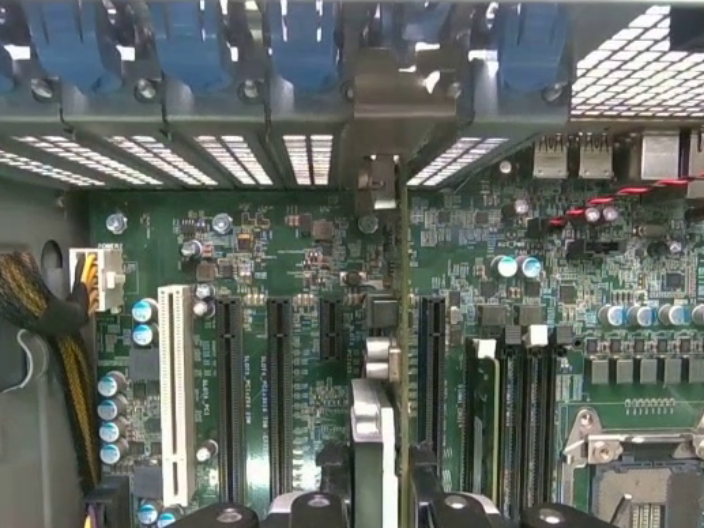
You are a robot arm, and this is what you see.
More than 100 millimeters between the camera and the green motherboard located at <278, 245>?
Yes.
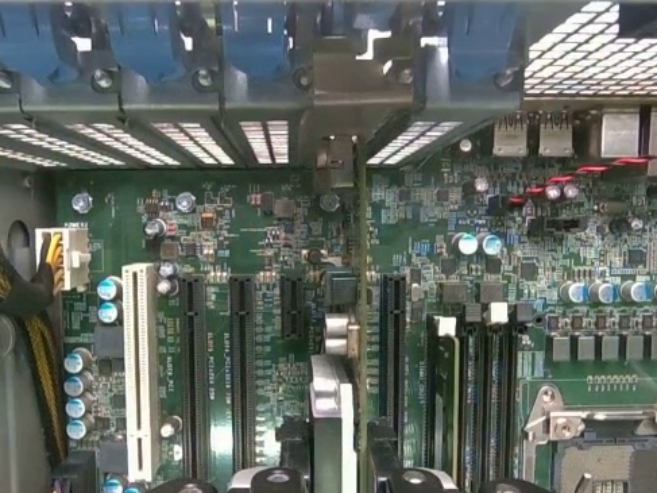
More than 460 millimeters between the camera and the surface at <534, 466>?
No.
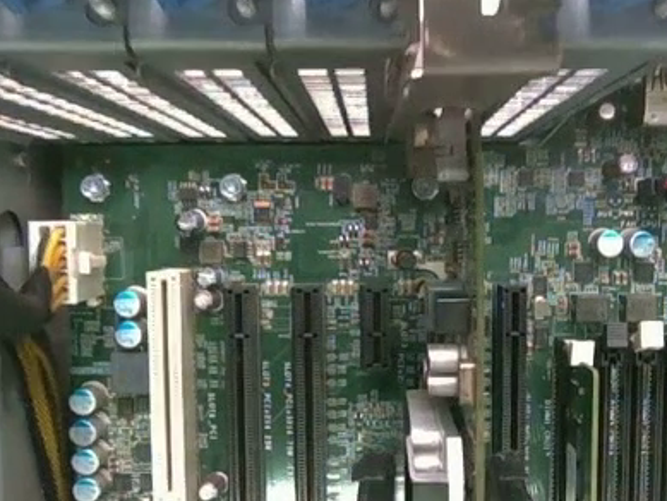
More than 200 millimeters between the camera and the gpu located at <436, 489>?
No.
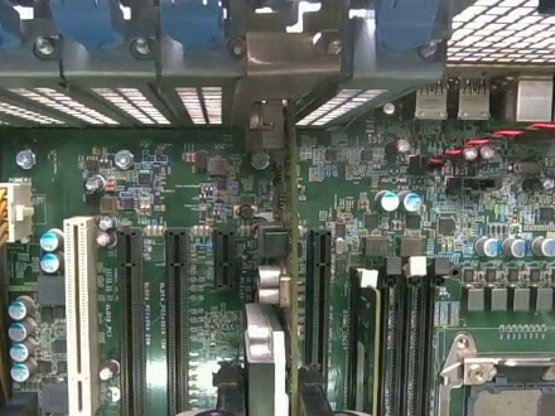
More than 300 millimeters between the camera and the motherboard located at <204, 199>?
No.
